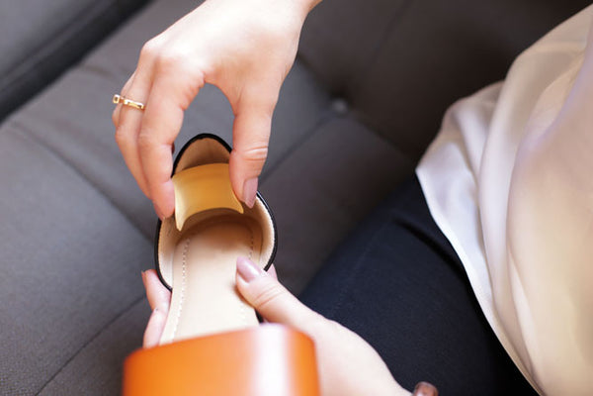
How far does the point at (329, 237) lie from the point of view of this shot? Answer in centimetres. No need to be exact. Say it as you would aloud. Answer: fifty-six centimetres
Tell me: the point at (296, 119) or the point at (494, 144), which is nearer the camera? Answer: the point at (494, 144)
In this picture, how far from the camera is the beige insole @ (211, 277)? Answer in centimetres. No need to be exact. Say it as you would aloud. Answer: forty-eight centimetres
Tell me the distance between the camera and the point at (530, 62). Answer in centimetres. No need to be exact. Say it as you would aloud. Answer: forty-eight centimetres
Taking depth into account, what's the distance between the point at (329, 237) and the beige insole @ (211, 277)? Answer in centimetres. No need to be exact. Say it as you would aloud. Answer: twelve centimetres
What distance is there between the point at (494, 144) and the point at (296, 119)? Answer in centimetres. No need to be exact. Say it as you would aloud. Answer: nineteen centimetres
